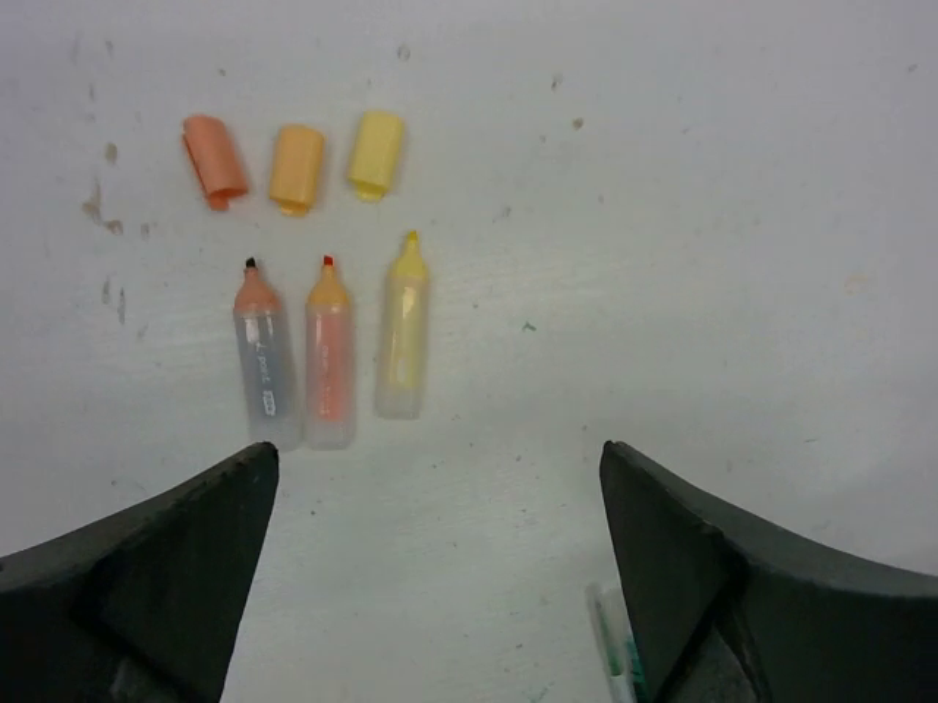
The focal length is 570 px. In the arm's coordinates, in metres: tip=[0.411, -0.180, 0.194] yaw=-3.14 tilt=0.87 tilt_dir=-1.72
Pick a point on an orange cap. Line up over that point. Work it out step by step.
Orange cap: at (207, 139)
Where the gripper would land: (404, 405)
Offset right in the picture ~ -0.100 m
Offset up in the picture ~ 0.133 m
Picture right, in the arm's axes = (cos(yaw), sin(yaw)) = (cos(-3.14), sin(-3.14)) = (-1.000, -0.002)
Picture up, in the arm's axes = (-sin(yaw), cos(yaw)) = (0.002, -1.000)
Move = offset right * picture right + offset up * picture up = -0.100 * (-1.000, -0.002) + 0.133 * (0.002, -1.000) = (0.100, -0.133) m
Target = tip + move = (0.411, -0.180) + (0.100, -0.133) = (0.511, -0.313) m
Length of the move = sqrt(0.100**2 + (-0.133)**2) = 0.166 m
Lined up already (within 0.02 m)? 0.166 >= 0.02, so no
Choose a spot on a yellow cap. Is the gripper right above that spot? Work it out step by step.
Yellow cap: at (298, 153)
Where the gripper would land: (404, 405)
Offset right in the picture ~ -0.057 m
Offset up in the picture ~ 0.131 m
Picture right, in the arm's axes = (cos(yaw), sin(yaw)) = (cos(-3.14), sin(-3.14)) = (-1.000, -0.002)
Picture up, in the arm's axes = (-sin(yaw), cos(yaw)) = (0.002, -1.000)
Move = offset right * picture right + offset up * picture up = -0.057 * (-1.000, -0.002) + 0.131 * (0.002, -1.000) = (0.057, -0.131) m
Target = tip + move = (0.411, -0.180) + (0.057, -0.131) = (0.468, -0.311) m
Length of the move = sqrt(0.057**2 + (-0.131)**2) = 0.143 m
Lined up (within 0.02 m)? 0.143 >= 0.02, so no
